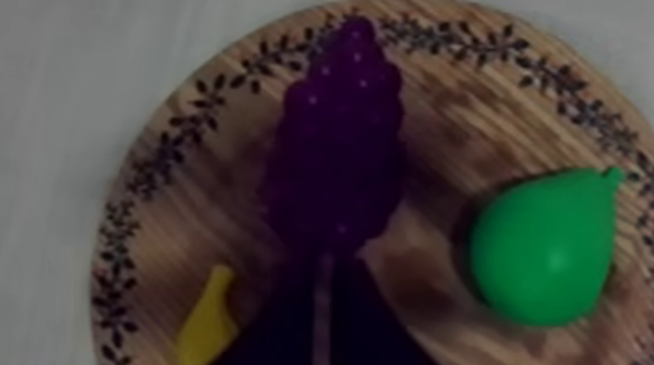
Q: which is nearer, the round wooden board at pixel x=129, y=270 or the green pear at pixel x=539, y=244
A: The green pear
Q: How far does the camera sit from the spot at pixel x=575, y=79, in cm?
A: About 30.2 centimeters
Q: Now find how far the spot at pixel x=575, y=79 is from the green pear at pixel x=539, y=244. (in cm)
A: About 10.2 centimeters
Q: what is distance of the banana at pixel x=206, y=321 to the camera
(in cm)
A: About 29.9 centimeters
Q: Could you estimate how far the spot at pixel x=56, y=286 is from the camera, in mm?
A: About 328 millimeters
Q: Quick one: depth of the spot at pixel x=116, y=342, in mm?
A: About 310 millimeters
